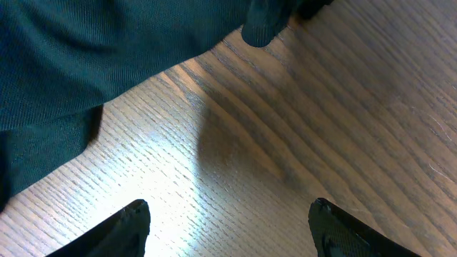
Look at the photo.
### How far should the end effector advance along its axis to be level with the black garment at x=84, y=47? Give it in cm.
5.5 cm forward.

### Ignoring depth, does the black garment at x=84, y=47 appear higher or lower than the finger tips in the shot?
The black garment at x=84, y=47 is higher in the shot.

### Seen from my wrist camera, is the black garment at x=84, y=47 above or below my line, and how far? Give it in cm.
Offset is 5.8 cm up.

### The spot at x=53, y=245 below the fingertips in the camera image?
Yes.

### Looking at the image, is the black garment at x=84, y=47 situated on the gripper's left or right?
Should be left.

